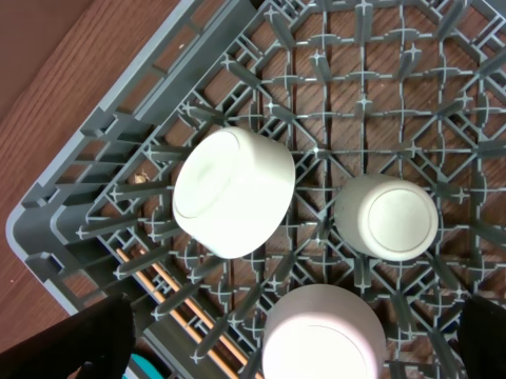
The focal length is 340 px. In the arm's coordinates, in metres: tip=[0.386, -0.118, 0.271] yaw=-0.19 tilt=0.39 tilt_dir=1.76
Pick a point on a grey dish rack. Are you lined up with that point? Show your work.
Grey dish rack: pixel (57, 212)
Going straight down, the gripper lands at: (333, 208)
Error right in the image ≈ -0.288 m
Error up in the image ≈ -0.010 m
Image right, in the arm's axes = (cos(yaw), sin(yaw)) = (cos(-0.19), sin(-0.19)) = (0.982, -0.189)
Image up, in the arm's axes = (-sin(yaw), cos(yaw)) = (0.189, 0.982)
Move = error right × image right + error up × image up = -0.288 × (0.982, -0.189) + (-0.010) × (0.189, 0.982) = (-0.285, 0.045) m
Goal = tip + move = (0.386, -0.118) + (-0.285, 0.045) = (0.101, -0.073) m
Distance to move = √((-0.285)² + 0.045²) = 0.289 m
Lined up (within 0.02 m)? 0.289 ≥ 0.02, so no
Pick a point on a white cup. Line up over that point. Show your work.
White cup: pixel (388, 220)
Going straight down, the gripper lands at: (333, 208)
Error right in the image ≈ 0.044 m
Error up in the image ≈ 0.001 m
Image right, in the arm's axes = (cos(yaw), sin(yaw)) = (cos(-0.19), sin(-0.19)) = (0.982, -0.189)
Image up, in the arm's axes = (-sin(yaw), cos(yaw)) = (0.189, 0.982)
Move = error right × image right + error up × image up = 0.044 × (0.982, -0.189) + 0.001 × (0.189, 0.982) = (0.043, -0.007) m
Goal = tip + move = (0.386, -0.118) + (0.043, -0.007) = (0.429, -0.125) m
Distance to move = √(0.043² + (-0.007)²) = 0.044 m
Lined up already (within 0.02 m)? 0.044 ≥ 0.02, so no
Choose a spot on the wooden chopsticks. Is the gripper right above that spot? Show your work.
Wooden chopsticks: pixel (194, 308)
Going straight down, the gripper lands at: (333, 208)
Error right in the image ≈ -0.153 m
Error up in the image ≈ -0.120 m
Image right, in the arm's axes = (cos(yaw), sin(yaw)) = (cos(-0.19), sin(-0.19)) = (0.982, -0.189)
Image up, in the arm's axes = (-sin(yaw), cos(yaw)) = (0.189, 0.982)
Move = error right × image right + error up × image up = -0.153 × (0.982, -0.189) + (-0.120) × (0.189, 0.982) = (-0.173, -0.089) m
Goal = tip + move = (0.386, -0.118) + (-0.173, -0.089) = (0.213, -0.207) m
Distance to move = √((-0.173)² + (-0.089)²) = 0.195 m
Lined up (within 0.02 m)? 0.195 ≥ 0.02, so no
